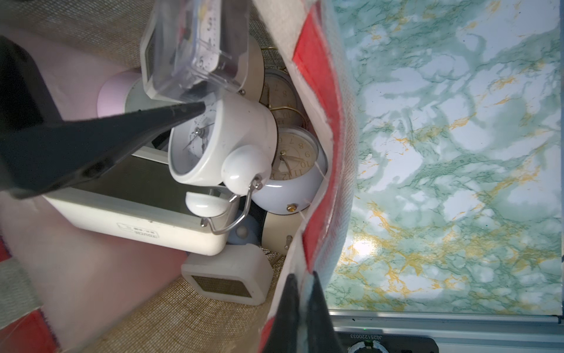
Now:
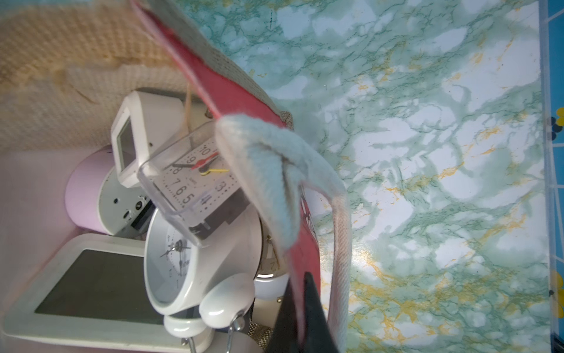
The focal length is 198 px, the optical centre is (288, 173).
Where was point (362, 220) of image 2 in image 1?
[371, 170]
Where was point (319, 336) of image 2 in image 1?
on the gripper
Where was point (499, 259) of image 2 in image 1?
[510, 212]
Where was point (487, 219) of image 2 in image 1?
[498, 172]
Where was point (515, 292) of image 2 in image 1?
[526, 248]
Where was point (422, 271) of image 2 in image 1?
[429, 223]
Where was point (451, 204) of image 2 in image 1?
[462, 155]
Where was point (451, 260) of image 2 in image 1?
[459, 212]
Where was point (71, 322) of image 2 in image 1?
[102, 199]
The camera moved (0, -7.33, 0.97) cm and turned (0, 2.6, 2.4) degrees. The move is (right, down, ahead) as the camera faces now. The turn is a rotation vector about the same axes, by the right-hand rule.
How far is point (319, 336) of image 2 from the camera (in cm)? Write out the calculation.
Same point in image 1: it moves with the camera, so can't triangulate
Estimated depth ≈ 6.1 cm
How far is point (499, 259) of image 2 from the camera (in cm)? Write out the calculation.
Same point in image 1: (510, 212)
Lens distortion: small, but non-square pixels can throw off triangulation
Estimated depth ≈ 27.3 cm
